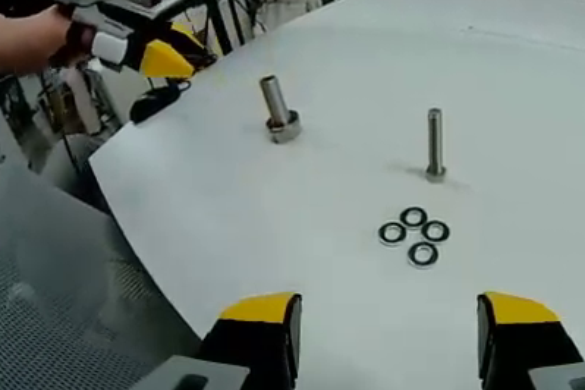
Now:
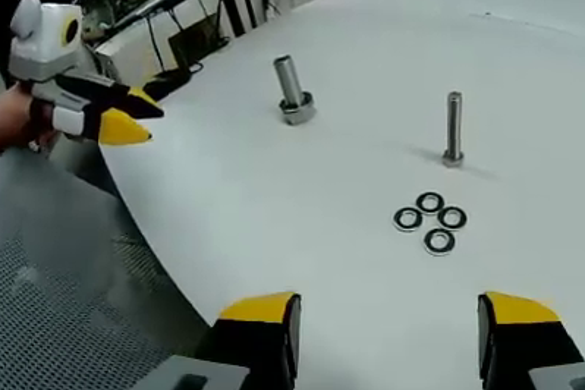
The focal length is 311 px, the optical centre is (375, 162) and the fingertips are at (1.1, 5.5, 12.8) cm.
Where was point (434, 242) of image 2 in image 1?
[418, 255]
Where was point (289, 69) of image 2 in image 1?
[275, 89]
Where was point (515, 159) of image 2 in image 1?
[497, 171]
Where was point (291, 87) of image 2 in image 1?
[276, 106]
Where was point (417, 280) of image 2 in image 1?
[405, 293]
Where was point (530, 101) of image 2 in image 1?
[511, 113]
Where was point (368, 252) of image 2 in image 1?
[355, 266]
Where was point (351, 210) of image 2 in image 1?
[337, 225]
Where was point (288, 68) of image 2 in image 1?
[273, 87]
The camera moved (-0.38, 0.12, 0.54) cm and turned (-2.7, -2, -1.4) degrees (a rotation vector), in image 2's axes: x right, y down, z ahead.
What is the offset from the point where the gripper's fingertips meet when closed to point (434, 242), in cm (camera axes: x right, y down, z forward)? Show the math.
In image 1: (418, 255)
Lens distortion: small
Corrected for the turn = (418, 255) rotated by (2.7, 2, 1.4) degrees = (426, 241)
Disparity in x = 426 - 434 = -8 px, too small to triangulate
Depth by eye ≈ 19.0 cm
Right of the camera ≈ 3.7 cm
Down from the camera ≈ 5.1 cm
Offset = (right, down, depth) - fingertips = (3.7, 5.1, 19.0) - (1.1, 5.5, 12.8) = (2.6, -0.4, 6.2) cm
Between the fingers? no
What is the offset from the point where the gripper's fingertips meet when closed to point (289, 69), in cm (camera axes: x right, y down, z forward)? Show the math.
In image 1: (275, 89)
Lens distortion: small
Corrected for the turn = (275, 89) rotated by (2.7, 2, 1.4) degrees = (288, 72)
Disparity in y = 72 - 69 = 3 px, too small to triangulate
Depth by eye ≈ 27.9 cm
Right of the camera ≈ -8.2 cm
Down from the camera ≈ -8.8 cm
Offset = (right, down, depth) - fingertips = (-8.2, -8.8, 27.9) - (1.1, 5.5, 12.8) = (-9.3, -14.3, 15.1) cm
Between the fingers? no
